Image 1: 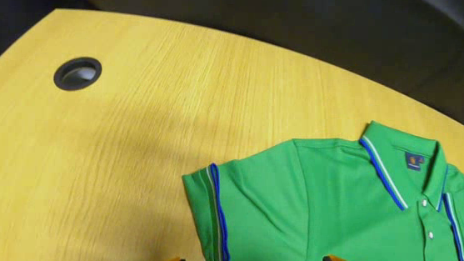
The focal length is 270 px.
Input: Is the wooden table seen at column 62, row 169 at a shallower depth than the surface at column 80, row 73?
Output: yes
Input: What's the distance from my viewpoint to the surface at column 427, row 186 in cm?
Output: 25.6cm
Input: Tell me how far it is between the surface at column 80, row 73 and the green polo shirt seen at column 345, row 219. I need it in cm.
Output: 31.5cm
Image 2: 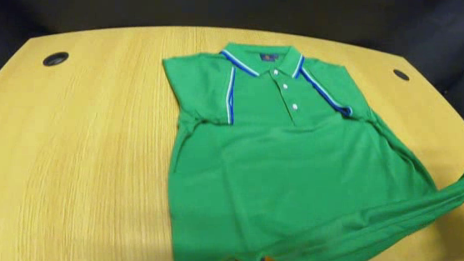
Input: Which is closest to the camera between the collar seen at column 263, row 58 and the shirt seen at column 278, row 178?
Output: the shirt
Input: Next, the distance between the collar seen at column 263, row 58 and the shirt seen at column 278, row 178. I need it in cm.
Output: 30.0cm
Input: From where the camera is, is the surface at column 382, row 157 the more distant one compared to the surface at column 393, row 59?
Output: no
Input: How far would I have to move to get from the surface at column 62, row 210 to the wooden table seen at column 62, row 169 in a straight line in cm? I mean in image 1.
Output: 3.9cm
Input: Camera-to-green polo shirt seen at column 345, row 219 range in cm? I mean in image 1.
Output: 21.2cm
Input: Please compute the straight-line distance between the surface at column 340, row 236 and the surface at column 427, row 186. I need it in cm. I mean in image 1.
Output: 15.9cm
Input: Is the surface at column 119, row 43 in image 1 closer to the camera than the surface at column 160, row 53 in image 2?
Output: yes
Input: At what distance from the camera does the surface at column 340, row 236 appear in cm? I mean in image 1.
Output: 20.0cm
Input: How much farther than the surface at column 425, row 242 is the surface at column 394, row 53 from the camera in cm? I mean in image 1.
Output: 10.2cm
